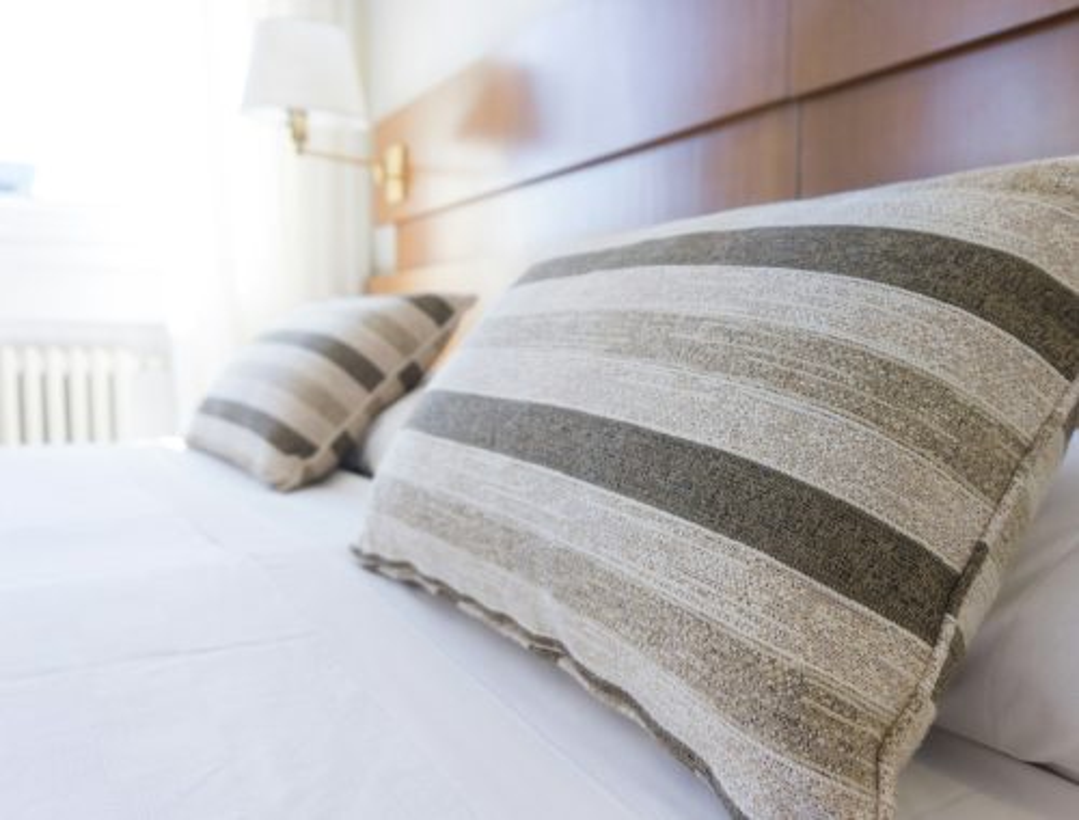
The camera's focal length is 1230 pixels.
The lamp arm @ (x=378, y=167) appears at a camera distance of 243 cm.
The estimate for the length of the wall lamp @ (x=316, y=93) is 40 cm.
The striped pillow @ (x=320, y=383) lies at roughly 163 cm from the camera.
